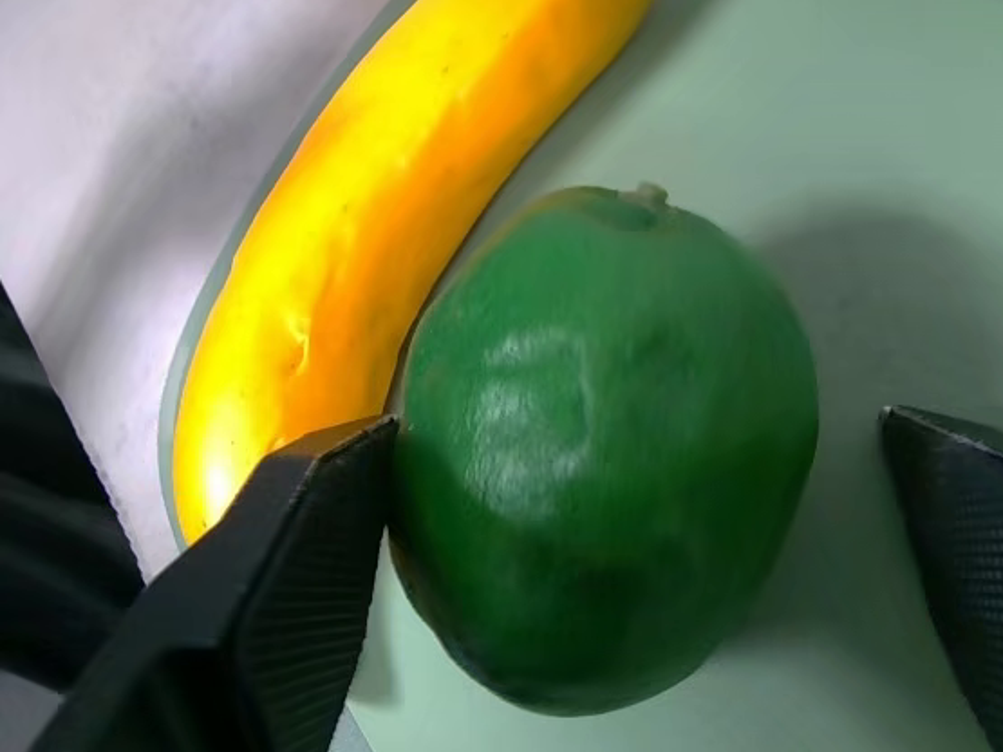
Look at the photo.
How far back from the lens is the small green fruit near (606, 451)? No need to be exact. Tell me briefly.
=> From where the picture was taken, the small green fruit near (606, 451) is about 7cm away.
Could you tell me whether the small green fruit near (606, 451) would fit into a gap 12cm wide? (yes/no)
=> Yes
